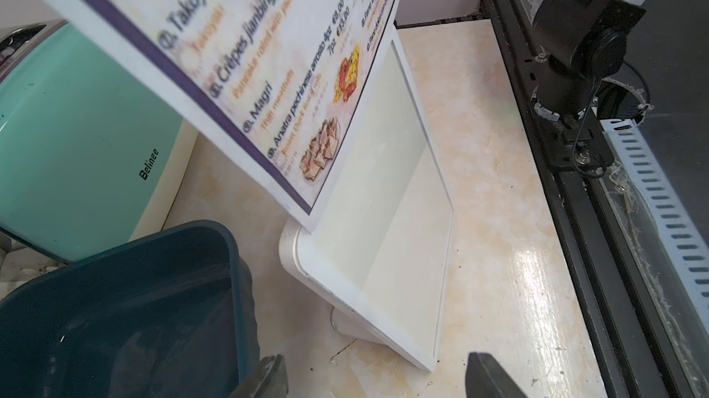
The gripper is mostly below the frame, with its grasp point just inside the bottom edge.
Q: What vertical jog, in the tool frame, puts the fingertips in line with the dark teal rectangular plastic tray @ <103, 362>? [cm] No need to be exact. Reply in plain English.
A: For the arm to point straight at the dark teal rectangular plastic tray @ <103, 362>, its up/down shift in the gripper frame is 20 centimeters down.
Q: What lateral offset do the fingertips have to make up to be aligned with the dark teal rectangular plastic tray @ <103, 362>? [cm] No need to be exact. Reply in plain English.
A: The lateral offset of the dark teal rectangular plastic tray @ <103, 362> from the gripper fingertips is 28 centimeters to the left.
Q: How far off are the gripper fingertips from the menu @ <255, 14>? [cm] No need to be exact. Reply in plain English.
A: The Euclidean distance from the gripper fingertips to the menu @ <255, 14> is 11 centimeters.
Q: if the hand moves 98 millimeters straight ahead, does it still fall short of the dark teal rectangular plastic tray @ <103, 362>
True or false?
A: true
